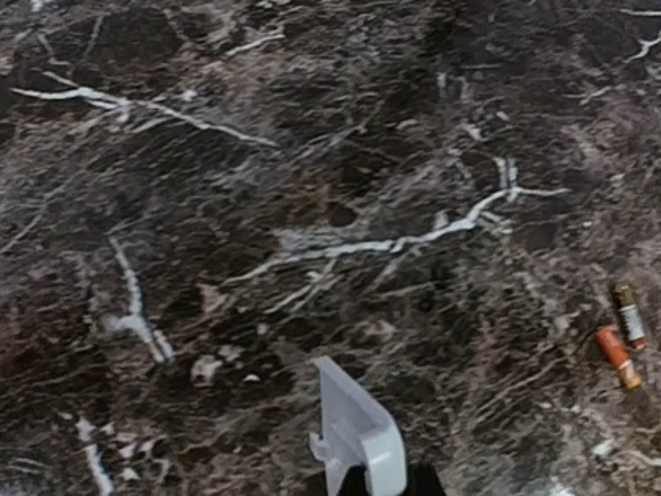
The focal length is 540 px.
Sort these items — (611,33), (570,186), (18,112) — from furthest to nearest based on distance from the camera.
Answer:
1. (611,33)
2. (570,186)
3. (18,112)

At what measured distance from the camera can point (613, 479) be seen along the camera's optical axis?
0.873 ft

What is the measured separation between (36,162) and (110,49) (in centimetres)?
9.0

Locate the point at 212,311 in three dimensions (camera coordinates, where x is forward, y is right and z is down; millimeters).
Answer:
(263, -58, 32)

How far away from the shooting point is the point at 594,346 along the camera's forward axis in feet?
0.976

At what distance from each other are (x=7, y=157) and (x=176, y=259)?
0.120 metres

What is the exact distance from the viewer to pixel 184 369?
249mm

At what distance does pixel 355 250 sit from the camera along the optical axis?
0.957ft

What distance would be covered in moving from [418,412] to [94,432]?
0.159 meters

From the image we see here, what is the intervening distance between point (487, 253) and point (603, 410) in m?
0.120

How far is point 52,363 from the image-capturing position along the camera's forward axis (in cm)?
23.6

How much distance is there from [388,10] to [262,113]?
140 mm

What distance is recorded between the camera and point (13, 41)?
296mm

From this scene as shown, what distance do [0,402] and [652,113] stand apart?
0.508 m

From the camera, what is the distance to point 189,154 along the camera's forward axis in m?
0.293

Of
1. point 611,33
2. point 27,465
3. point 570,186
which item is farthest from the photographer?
point 611,33

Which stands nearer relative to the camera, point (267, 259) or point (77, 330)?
point (77, 330)

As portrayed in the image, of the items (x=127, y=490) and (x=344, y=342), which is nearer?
(x=127, y=490)

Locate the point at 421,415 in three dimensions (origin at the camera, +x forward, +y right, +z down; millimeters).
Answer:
(264, 45, 86)

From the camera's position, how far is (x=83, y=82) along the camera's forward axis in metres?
0.296

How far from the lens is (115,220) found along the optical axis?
27.0 cm

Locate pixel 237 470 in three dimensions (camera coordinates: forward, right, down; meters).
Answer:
(0.236, -0.044, 0.104)

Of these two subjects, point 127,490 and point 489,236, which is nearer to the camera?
point 127,490
